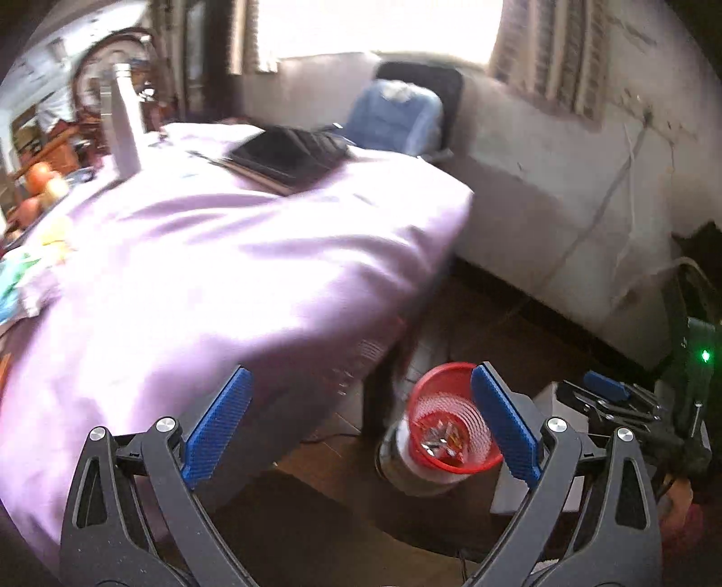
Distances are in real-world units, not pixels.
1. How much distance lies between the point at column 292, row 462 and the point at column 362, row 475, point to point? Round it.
21 cm
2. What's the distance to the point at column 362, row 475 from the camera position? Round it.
66 cm
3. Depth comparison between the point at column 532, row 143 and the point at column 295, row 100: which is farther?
the point at column 295, row 100
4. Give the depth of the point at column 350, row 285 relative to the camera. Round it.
14 cm
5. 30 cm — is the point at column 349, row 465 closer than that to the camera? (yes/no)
no
